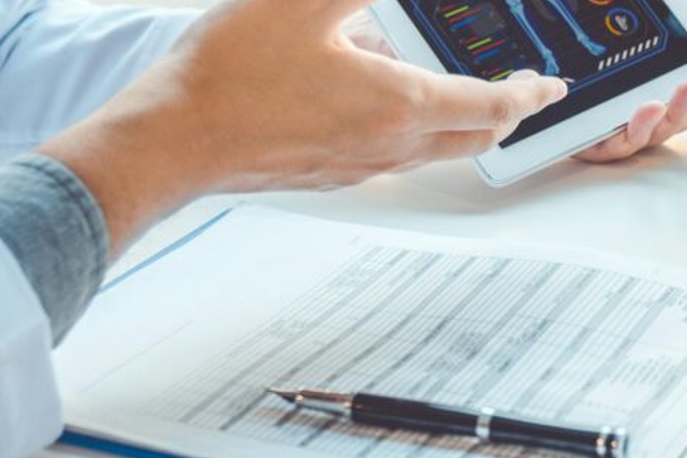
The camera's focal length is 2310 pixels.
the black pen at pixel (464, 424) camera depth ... 84.5cm
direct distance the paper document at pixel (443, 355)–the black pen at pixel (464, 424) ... 5.7cm
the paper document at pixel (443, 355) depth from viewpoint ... 89.8cm
